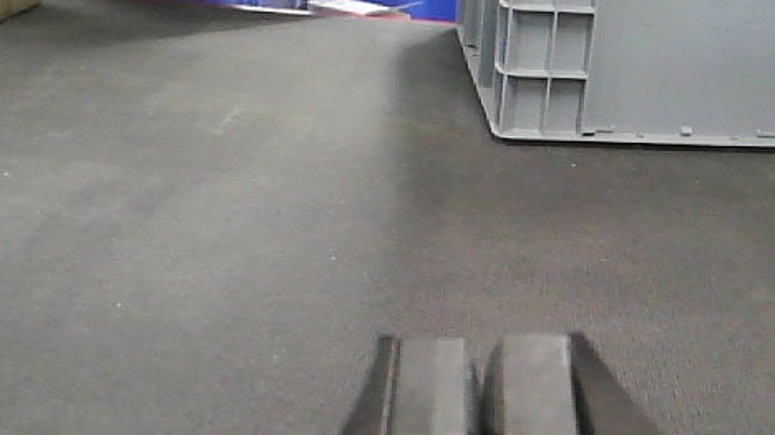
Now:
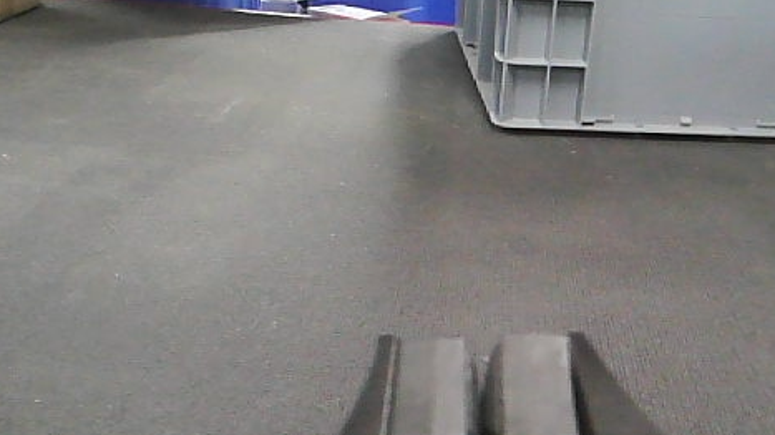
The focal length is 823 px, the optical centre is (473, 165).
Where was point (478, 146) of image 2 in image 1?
[478, 159]
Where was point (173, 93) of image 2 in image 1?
[173, 102]
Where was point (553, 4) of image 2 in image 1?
[554, 16]
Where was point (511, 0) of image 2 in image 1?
[512, 12]
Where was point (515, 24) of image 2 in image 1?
[515, 35]
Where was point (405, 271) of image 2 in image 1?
[405, 298]
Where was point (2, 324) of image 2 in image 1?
[5, 360]
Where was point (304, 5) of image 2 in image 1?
[304, 1]
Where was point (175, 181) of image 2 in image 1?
[176, 200]
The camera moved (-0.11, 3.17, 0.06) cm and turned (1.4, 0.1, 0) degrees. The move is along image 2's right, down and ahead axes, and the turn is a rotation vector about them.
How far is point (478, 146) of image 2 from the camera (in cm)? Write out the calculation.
Match in image 1: (478, 159)
Lens distortion: small
Corrected for the turn = (478, 159) rotated by (-1.4, -0.1, 0) degrees = (477, 179)
Shift in y = 179 - 146 = 33 px
Pixels from centre = 179 - 165 = 14 px
Depth = (focal length * move down - pixels from centre * move ahead) / shift = (823 * 3.17 - 14 * 0.06) / 33 = (2608.91 - 0.84) / 33 = 2608.07 / 33 = 79.0 cm
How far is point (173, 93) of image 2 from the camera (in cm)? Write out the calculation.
Match in image 1: (173, 102)
Lens distortion: small
Corrected for the turn = (173, 102) rotated by (-1.4, -0.1, 0) degrees = (172, 122)
Shift in y = 122 - 93 = 29 px
Pixels from centre = 122 - 165 = -43 px
Depth = (focal length * move down - pixels from centre * move ahead) / shift = (823 * 3.17 - (-43) * 0.06) / 29 = (2608.91 - (-2.58)) / 29 = 2611.49 / 29 = 90.1 cm
